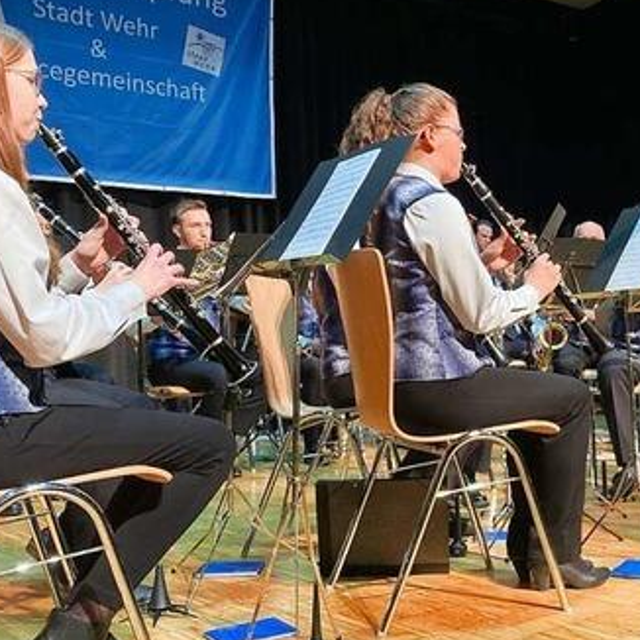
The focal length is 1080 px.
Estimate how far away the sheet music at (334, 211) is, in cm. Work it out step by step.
Endpoints: (379, 149), (279, 260)
Actual size ~ 29.7 cm
Size in pixels = sqrt((379 - 279)**2 + (260 - 149)**2) = 149 px
Distance = focal length * actual size / size in pixels = 1080 * 29.7 / 149 = 215.3 cm
